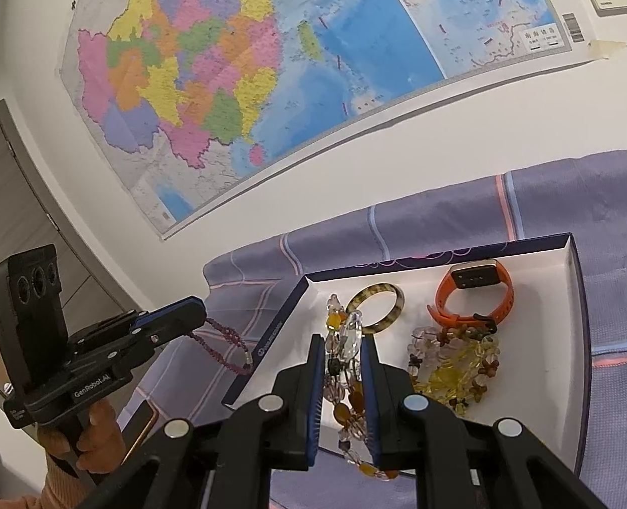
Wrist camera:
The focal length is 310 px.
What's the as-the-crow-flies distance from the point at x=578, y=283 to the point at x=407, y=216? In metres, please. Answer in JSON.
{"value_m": 0.219}
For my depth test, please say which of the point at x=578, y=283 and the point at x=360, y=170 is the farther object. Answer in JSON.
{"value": "point at x=360, y=170"}
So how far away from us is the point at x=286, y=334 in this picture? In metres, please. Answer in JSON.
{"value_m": 0.345}
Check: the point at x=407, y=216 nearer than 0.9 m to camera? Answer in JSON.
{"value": true}
